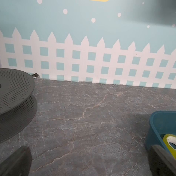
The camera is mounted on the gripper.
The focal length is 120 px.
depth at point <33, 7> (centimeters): 38.9
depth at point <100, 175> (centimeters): 22.3
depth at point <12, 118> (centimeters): 29.6
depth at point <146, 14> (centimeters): 41.8
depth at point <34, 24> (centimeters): 41.2
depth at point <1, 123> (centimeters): 28.2
